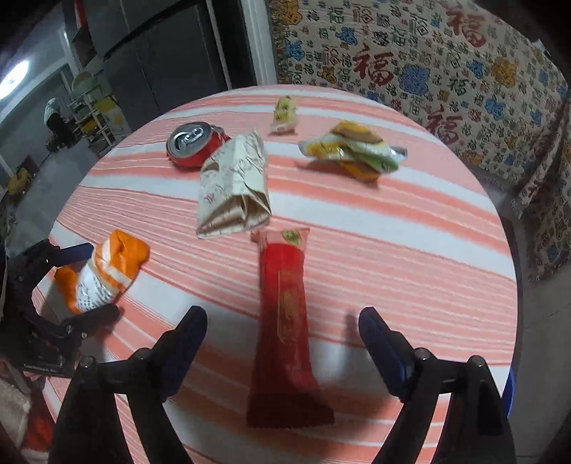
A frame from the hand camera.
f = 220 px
Query: Say the depth of the surface at column 210, row 223.
Result: 14 cm
Query: distance from the surface at column 217, row 351 to the surface at column 321, row 391?
Result: 6 cm
Query: How far off is the surface at column 217, row 351 from whoever took this picture?
Result: 11 cm
Query: What's the distance from my viewpoint to the surface at column 232, row 216?
Result: 14 cm
